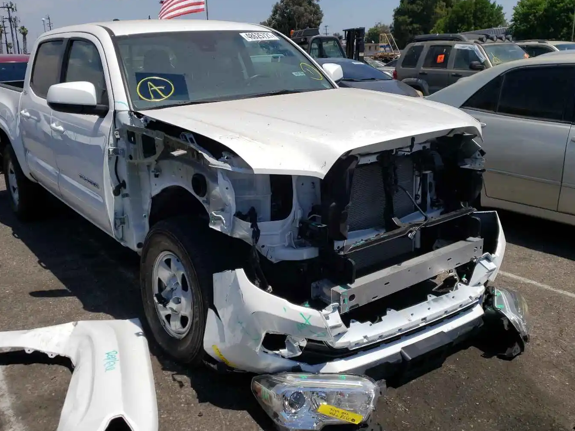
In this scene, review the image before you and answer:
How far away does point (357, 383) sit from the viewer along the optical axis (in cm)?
265

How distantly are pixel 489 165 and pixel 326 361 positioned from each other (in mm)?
3490

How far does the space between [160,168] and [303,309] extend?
139 cm

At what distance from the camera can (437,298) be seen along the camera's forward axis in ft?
10.4

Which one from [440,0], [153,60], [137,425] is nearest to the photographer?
[137,425]

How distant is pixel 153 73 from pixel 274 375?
2250 mm

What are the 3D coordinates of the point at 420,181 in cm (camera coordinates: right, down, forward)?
(78, -20, 337)

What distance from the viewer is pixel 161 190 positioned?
11.2 feet

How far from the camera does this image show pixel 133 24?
428 cm

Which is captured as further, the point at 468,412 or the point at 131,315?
the point at 131,315

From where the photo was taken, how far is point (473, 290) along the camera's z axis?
3.31 metres

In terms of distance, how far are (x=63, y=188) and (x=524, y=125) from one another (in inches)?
163

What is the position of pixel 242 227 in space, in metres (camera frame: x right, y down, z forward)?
(-0.22, 0.06, 2.72)

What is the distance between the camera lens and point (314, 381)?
261 centimetres

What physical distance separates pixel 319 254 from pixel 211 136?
2.60 ft

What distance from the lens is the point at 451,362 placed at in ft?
11.3

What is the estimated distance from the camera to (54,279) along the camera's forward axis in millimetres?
4779

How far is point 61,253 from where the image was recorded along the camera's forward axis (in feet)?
17.6

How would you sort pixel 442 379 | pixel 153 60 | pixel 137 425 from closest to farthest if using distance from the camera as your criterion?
pixel 137 425
pixel 442 379
pixel 153 60

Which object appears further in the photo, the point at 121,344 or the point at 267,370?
the point at 121,344

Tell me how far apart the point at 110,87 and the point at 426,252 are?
2.27 meters

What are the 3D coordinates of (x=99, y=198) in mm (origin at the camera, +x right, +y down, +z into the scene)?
(-1337, -121, 3970)

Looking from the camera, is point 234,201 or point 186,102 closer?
point 234,201
